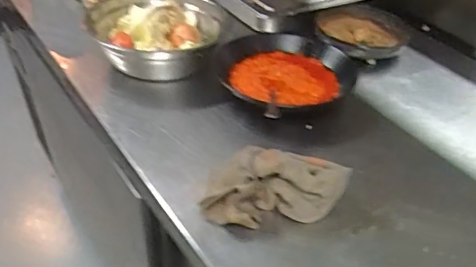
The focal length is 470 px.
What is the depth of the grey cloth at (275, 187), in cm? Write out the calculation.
Opposite edges: (208, 182), (340, 198)
True size ~ 17.2 cm
Apparent size = sqrt((340 - 208)**2 + (198 - 182)**2) = 133 px
Distance from the camera = focal length * true size / apparent size = 470 * 17.2 / 133 = 60.8 cm
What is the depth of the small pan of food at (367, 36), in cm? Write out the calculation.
Opposite edges: (316, 15), (404, 46)
True size ~ 19.4 cm
Apparent size = sqrt((404 - 316)**2 + (46 - 15)**2) = 93 px
Distance from the camera = focal length * true size / apparent size = 470 * 19.4 / 93 = 98.0 cm
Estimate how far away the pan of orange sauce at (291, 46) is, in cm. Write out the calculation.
Opposite edges: (215, 67), (358, 74)
True size ~ 24.8 cm
Apparent size = sqrt((358 - 215)**2 + (74 - 67)**2) = 143 px
Distance from the camera = focal length * true size / apparent size = 470 * 24.8 / 143 = 81.5 cm
